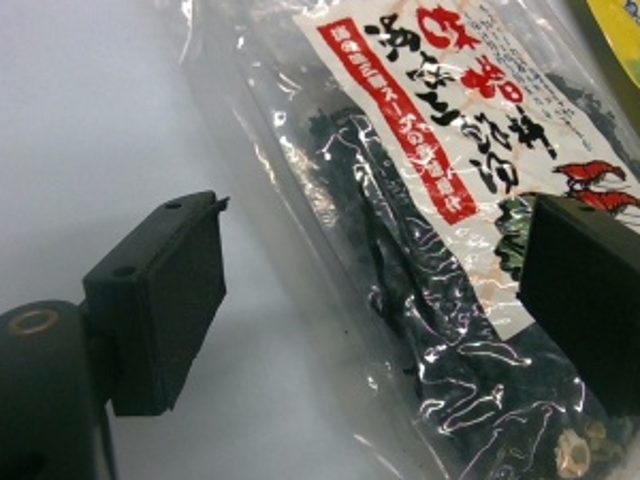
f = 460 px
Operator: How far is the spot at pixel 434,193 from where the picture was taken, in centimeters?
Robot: From where the picture was taken, the spot at pixel 434,193 is about 13.6 centimeters away.
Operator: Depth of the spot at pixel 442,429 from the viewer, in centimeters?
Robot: The depth at the spot at pixel 442,429 is 11.9 centimeters.
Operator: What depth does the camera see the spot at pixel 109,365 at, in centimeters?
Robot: From where the picture was taken, the spot at pixel 109,365 is about 7.3 centimeters away.
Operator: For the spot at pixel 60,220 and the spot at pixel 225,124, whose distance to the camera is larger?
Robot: Given the spot at pixel 60,220 and the spot at pixel 225,124, the farther one from the lens is the spot at pixel 225,124.
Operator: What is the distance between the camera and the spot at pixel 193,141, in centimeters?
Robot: The distance from the camera to the spot at pixel 193,141 is 14.3 centimeters.
